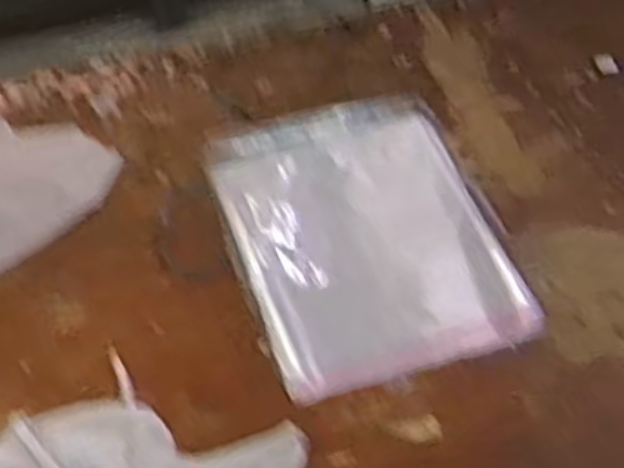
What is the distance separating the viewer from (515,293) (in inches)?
44.34

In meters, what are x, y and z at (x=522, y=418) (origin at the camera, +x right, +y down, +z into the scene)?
(0.226, 0.198, 1.007)

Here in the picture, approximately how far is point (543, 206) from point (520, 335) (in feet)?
0.690

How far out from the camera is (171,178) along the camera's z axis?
127.0cm

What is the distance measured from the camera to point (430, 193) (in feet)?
3.978

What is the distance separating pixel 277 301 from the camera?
1.116m

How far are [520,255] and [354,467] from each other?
36.0 centimetres

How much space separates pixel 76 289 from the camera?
1.155 meters

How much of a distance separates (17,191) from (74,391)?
0.356m

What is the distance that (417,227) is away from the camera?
3.900ft

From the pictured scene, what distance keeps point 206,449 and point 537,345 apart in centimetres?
38.1

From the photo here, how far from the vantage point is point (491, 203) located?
4.090 ft

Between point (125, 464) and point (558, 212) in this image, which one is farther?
point (558, 212)

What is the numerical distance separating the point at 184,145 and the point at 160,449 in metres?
0.437

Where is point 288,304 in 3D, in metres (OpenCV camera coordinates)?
(-0.027, 0.081, 1.101)

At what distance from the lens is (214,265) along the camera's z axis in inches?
45.92

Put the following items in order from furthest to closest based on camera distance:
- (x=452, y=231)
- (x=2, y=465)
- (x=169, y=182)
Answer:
(x=169, y=182)
(x=452, y=231)
(x=2, y=465)

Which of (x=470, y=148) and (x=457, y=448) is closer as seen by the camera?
(x=457, y=448)

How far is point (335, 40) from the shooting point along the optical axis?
4.649 feet

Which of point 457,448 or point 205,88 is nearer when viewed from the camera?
point 457,448

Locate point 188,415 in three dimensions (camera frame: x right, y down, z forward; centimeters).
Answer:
(-13.5, 20.0, 105.6)

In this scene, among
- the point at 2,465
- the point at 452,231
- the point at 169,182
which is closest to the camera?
the point at 2,465

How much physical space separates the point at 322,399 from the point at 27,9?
68.75 inches
